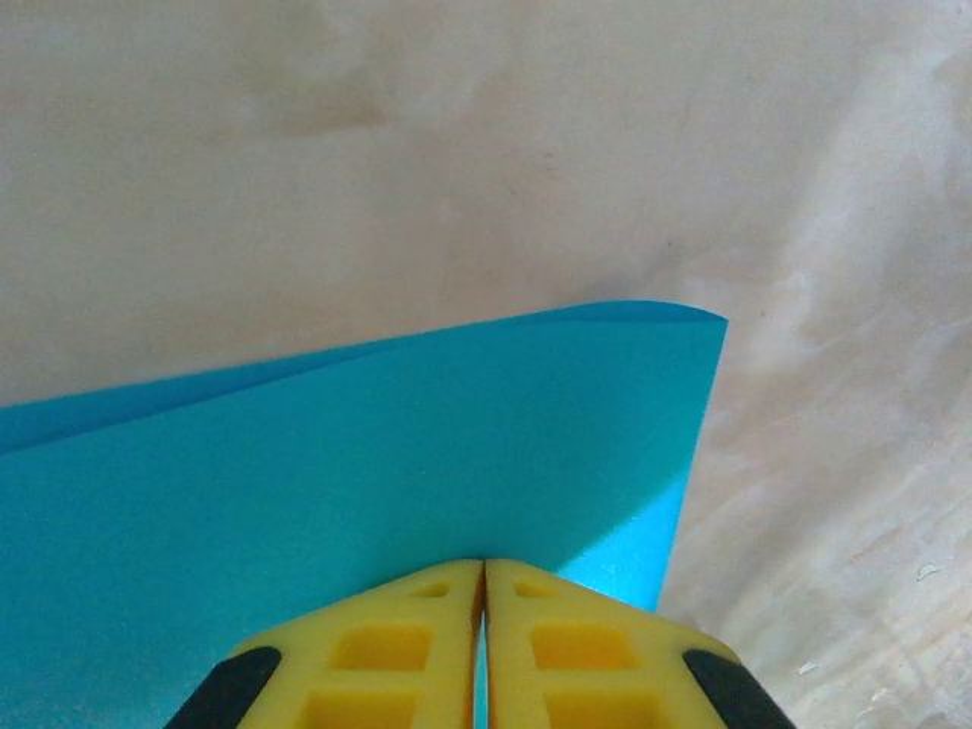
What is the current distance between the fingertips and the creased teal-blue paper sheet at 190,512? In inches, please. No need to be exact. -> About 2 in
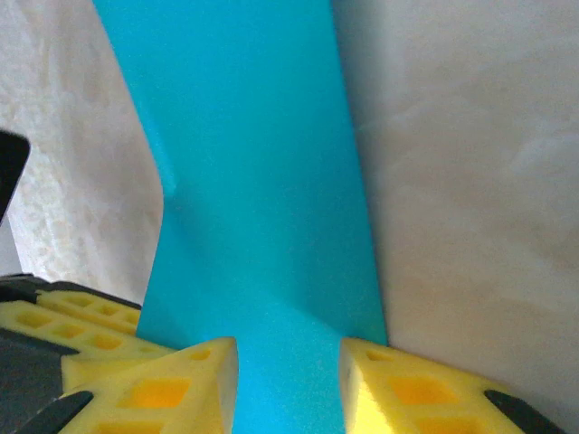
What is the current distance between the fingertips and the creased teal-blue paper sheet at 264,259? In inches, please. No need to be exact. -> About 1 in
